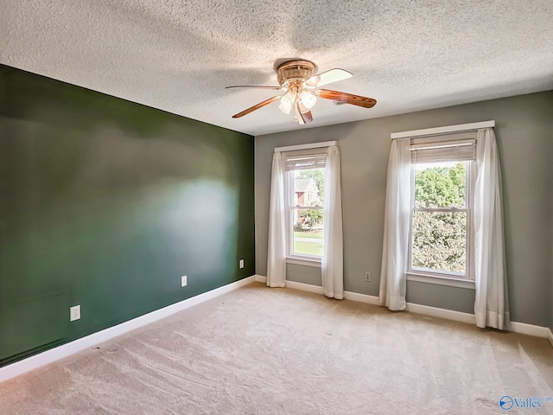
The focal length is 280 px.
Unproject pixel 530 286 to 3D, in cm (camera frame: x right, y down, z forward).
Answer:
(259, 81, 288)

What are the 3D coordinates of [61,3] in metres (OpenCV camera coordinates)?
(-1.14, -1.08, 1.50)

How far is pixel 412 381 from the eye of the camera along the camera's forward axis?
84.5 inches

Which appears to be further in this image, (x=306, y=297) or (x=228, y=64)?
(x=306, y=297)

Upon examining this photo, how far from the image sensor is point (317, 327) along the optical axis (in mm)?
3055

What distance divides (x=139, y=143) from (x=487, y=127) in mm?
3754

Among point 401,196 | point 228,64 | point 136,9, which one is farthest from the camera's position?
point 401,196

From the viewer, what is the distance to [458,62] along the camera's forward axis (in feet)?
7.26

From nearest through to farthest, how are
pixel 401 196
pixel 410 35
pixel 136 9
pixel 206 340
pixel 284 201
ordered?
pixel 136 9, pixel 410 35, pixel 206 340, pixel 401 196, pixel 284 201

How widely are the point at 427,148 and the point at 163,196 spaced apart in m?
3.18

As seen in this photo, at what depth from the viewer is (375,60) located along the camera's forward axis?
2160 mm

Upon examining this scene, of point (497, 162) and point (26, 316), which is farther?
point (497, 162)

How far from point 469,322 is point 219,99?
12.0ft

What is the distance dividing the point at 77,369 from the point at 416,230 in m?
3.73

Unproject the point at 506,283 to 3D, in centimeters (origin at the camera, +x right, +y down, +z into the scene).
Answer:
(239, 79, 293)

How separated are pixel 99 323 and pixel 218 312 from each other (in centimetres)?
123

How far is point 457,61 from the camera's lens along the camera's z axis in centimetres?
220

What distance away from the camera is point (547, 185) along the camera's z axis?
9.18ft

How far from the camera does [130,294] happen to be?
304 centimetres

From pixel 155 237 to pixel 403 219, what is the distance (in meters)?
2.96

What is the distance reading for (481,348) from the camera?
2594 millimetres

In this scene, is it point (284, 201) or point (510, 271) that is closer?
point (510, 271)

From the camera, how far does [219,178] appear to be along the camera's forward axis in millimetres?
4125
